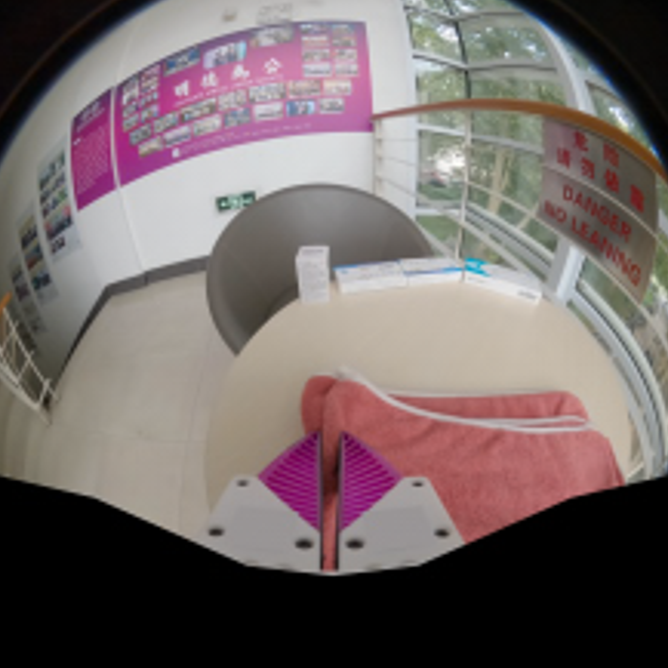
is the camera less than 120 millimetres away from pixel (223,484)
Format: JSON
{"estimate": false}
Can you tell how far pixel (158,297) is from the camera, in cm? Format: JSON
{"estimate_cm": 196.1}
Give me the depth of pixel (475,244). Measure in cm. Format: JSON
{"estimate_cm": 222.7}
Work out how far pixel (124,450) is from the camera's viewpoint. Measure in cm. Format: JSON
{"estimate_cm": 91.3}
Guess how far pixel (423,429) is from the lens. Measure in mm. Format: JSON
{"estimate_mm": 211}
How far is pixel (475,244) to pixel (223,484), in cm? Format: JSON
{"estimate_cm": 268.5}
